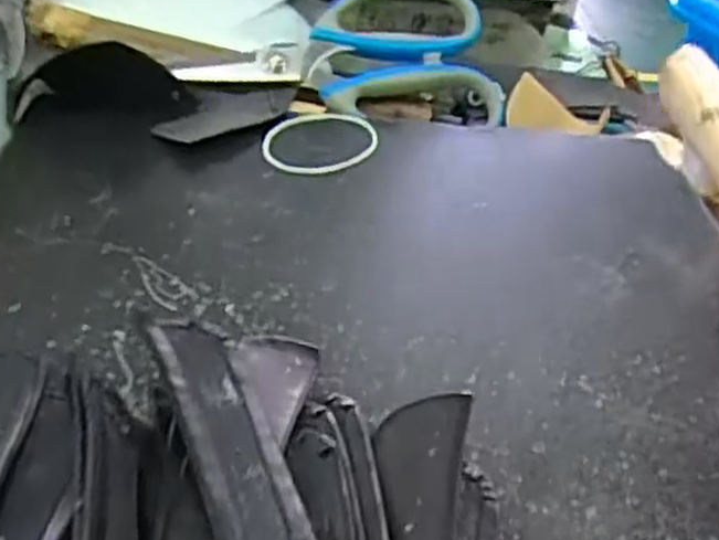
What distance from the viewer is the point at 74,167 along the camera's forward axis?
34.8 centimetres

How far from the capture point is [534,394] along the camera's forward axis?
26.6cm

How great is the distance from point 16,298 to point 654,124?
13.06 inches

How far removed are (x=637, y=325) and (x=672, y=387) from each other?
0.030m

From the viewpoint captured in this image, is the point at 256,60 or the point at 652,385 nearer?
the point at 652,385

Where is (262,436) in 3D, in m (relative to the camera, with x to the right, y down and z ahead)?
(-0.025, 0.042, 0.215)

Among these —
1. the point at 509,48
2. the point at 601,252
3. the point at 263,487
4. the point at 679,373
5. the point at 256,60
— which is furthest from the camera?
the point at 509,48

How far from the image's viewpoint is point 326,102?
0.414 meters

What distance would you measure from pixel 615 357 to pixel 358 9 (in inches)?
9.94

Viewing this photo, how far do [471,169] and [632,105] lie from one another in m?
0.137

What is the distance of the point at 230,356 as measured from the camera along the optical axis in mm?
236

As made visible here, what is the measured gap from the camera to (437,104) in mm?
449

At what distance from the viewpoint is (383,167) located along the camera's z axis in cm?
36.3

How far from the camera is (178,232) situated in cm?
31.5

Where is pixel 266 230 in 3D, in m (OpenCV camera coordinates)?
(-0.035, -0.015, 0.322)

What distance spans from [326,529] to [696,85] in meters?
0.207

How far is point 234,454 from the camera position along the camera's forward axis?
20.5 centimetres

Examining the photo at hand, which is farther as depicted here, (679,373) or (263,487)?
(679,373)

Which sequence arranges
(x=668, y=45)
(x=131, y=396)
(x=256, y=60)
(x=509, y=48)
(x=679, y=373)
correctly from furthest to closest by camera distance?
1. (x=668, y=45)
2. (x=509, y=48)
3. (x=256, y=60)
4. (x=679, y=373)
5. (x=131, y=396)

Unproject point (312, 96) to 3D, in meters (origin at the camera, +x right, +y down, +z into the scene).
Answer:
(-0.023, -0.085, 0.413)

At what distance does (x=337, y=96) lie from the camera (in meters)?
0.411

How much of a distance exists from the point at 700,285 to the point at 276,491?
19.3 cm

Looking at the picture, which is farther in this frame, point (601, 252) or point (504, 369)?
point (601, 252)
